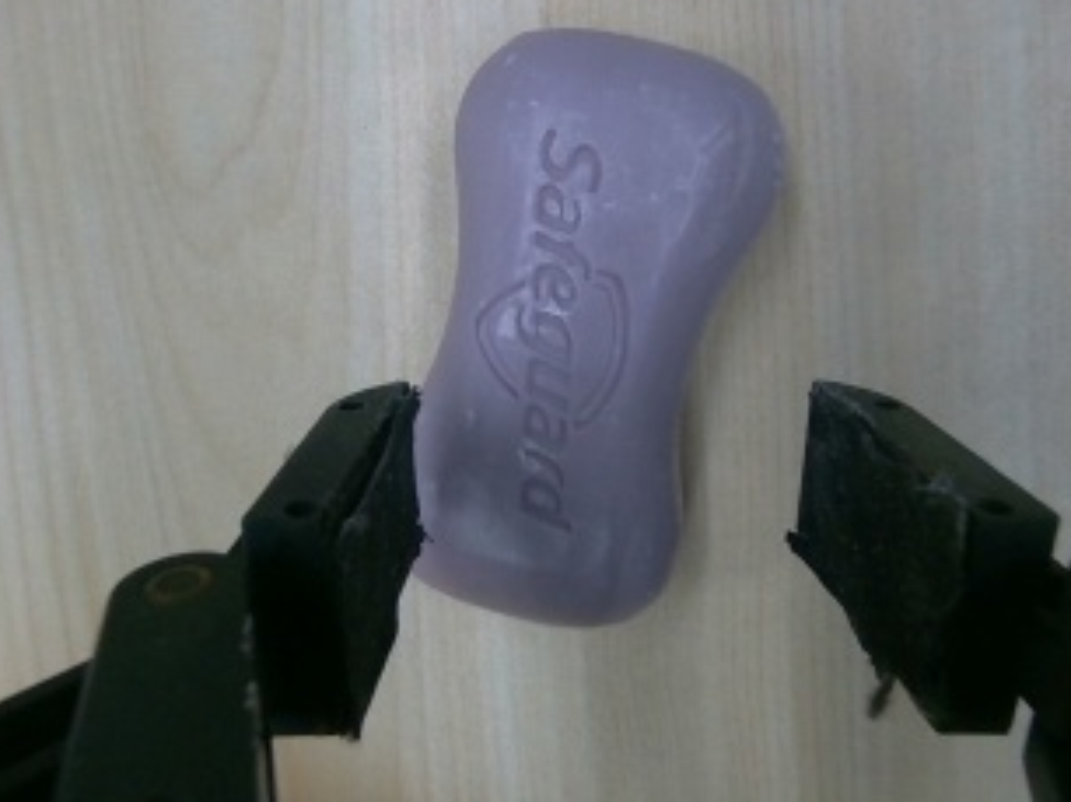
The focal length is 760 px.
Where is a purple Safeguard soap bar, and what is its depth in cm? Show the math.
Position in the image: (617, 134)
Opposite edges: (503, 611), (645, 44)
Apparent span = sqrt((645 - 503)^2 + (611 - 44)^2) = 585 px
Real span: about 9.1 cm
Distance = focal length * real span / apparent span = 760 * 9.1 / 585 = 11.8 cm
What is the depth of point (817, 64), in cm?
13.2
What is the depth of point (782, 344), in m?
0.14
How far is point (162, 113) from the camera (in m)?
0.15
